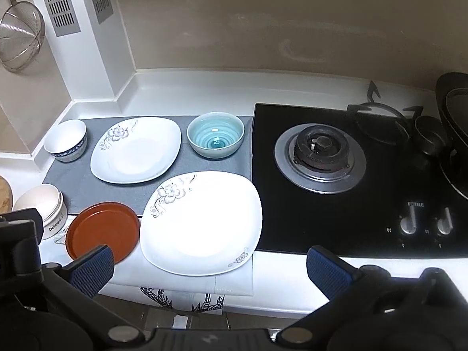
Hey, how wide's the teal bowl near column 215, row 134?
122 millimetres.
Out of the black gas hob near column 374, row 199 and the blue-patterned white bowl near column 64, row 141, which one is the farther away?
The blue-patterned white bowl.
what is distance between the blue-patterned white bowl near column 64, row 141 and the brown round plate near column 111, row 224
281 millimetres.
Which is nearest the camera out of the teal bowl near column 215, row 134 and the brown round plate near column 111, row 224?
The brown round plate.
